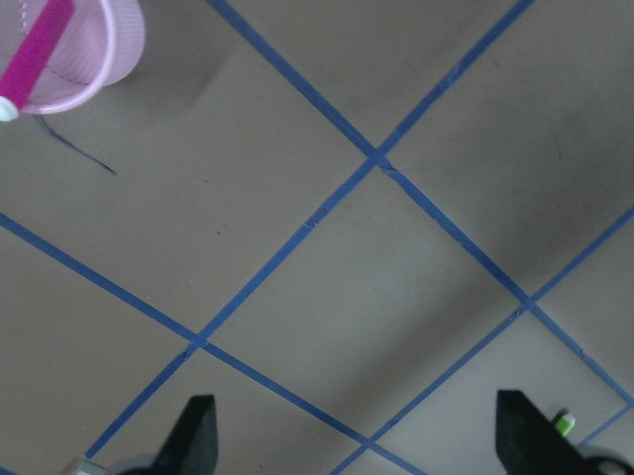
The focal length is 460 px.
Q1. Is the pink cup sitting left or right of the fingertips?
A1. Left

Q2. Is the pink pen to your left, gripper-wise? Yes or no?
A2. Yes

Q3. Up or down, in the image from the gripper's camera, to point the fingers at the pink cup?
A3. Up

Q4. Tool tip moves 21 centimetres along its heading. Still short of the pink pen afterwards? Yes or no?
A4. No

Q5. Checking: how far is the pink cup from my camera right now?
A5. 32.4 centimetres

